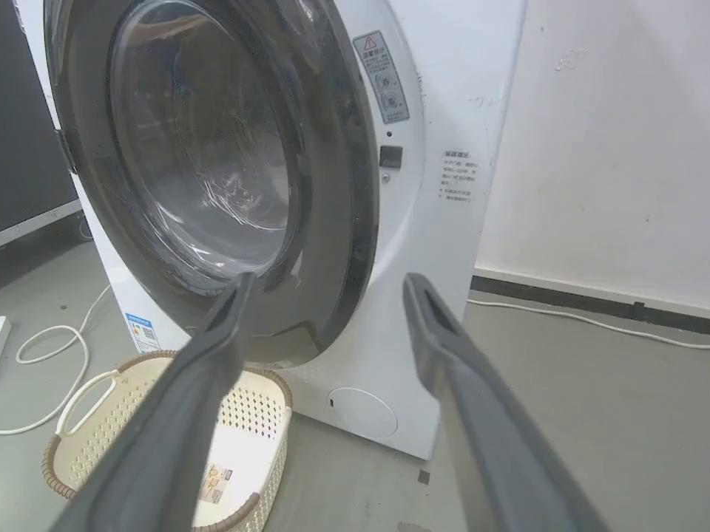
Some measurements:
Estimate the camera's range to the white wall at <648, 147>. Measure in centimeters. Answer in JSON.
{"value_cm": 73.1}
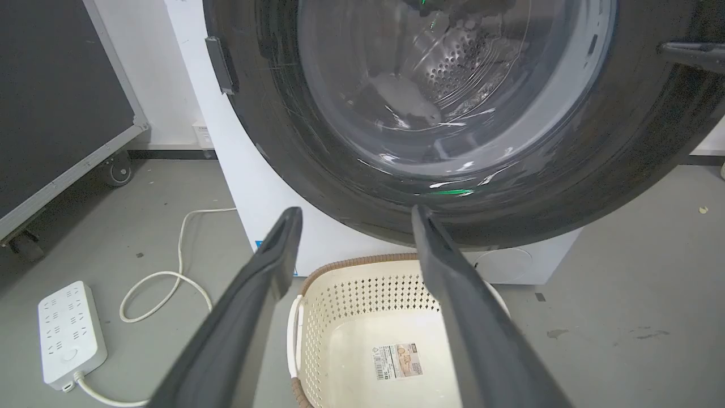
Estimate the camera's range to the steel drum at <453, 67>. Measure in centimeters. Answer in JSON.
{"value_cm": 36.9}
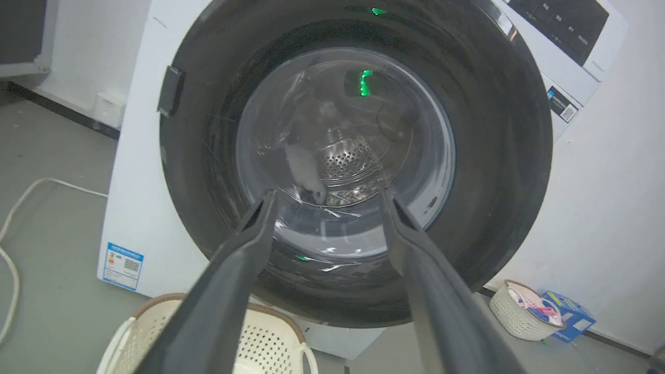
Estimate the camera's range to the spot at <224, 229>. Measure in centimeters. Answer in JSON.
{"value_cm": 40.8}
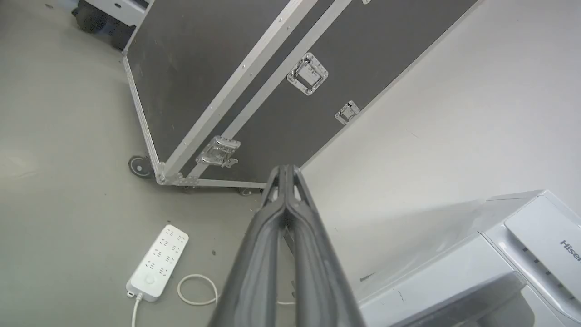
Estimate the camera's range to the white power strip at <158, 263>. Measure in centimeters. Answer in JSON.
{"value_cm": 70.3}
